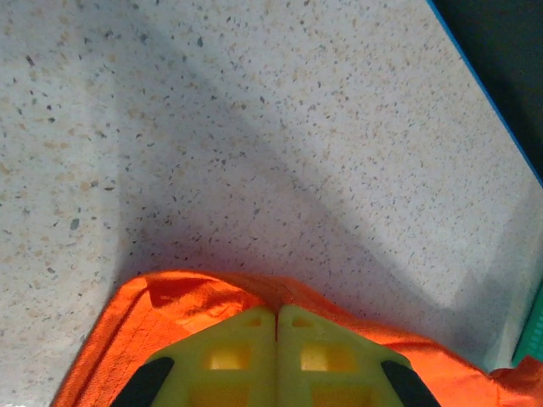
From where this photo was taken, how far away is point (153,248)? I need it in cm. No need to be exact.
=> About 17 centimetres.
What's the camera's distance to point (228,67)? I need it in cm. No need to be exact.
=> About 17 centimetres.
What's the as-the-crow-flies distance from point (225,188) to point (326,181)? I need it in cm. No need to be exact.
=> About 8 centimetres.
